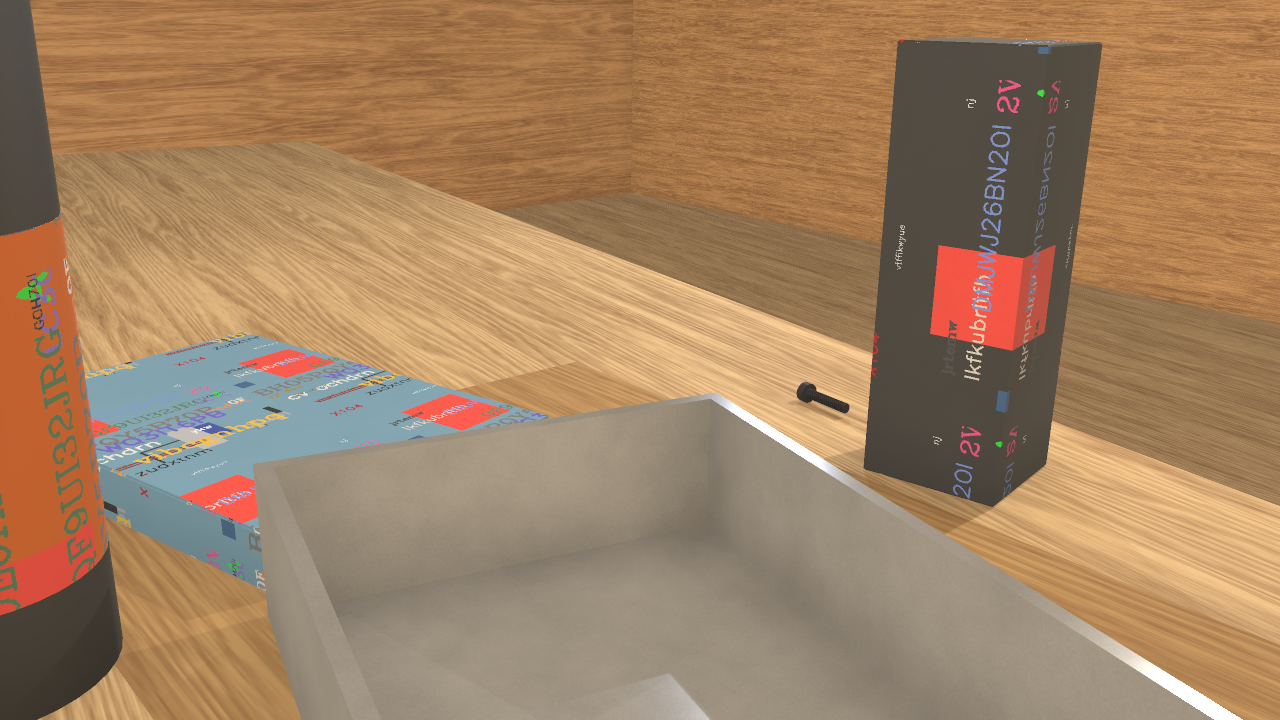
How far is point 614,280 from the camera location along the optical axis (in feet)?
3.051

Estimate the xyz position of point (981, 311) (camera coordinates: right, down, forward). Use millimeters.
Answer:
(153, -22, 503)

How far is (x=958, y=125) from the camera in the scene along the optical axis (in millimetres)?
490

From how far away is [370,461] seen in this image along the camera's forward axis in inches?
16.40

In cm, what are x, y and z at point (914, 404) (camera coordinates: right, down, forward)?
(13.1, 2.1, 53.5)

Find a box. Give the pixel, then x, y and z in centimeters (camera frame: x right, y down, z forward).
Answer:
(977, 258), at (14.9, -4.5, 49.8)

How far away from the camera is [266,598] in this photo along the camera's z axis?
419mm

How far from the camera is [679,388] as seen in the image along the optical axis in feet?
2.215

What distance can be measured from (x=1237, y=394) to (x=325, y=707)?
2.619m

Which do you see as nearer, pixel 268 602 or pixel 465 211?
pixel 268 602

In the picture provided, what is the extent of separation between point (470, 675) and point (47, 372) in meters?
0.166

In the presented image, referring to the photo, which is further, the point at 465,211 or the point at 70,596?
the point at 465,211

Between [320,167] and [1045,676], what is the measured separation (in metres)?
1.357

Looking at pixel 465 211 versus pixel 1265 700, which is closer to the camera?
pixel 1265 700

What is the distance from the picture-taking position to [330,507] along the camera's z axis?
1.361 ft

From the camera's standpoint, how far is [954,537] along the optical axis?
0.491 metres

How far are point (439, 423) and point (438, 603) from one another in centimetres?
13.4

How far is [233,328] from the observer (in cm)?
78.3
